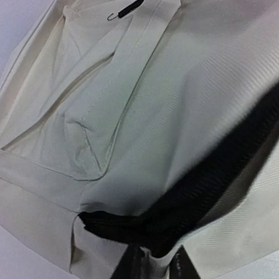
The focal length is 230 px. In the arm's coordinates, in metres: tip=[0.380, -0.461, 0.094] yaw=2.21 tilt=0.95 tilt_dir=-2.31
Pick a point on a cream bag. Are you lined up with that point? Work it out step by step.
Cream bag: at (151, 98)
Going straight down, the gripper lands at: (158, 249)
Error right in the image ≈ -0.016 m
Error up in the image ≈ 0.112 m
Image right, in the arm's axes = (cos(yaw), sin(yaw)) = (cos(2.21), sin(2.21)) = (-0.597, 0.803)
Image up, in the arm's axes = (-sin(yaw), cos(yaw)) = (-0.803, -0.597)
Move = error right · image right + error up · image up = -0.016 · (-0.597, 0.803) + 0.112 · (-0.803, -0.597) = (-0.080, -0.080) m
New position = tip + move = (0.380, -0.461) + (-0.080, -0.080) = (0.300, -0.541) m
Distance to move = √((-0.080)² + (-0.080)²) = 0.113 m
Lined up (within 0.02 m)? 0.113 ≥ 0.02, so no
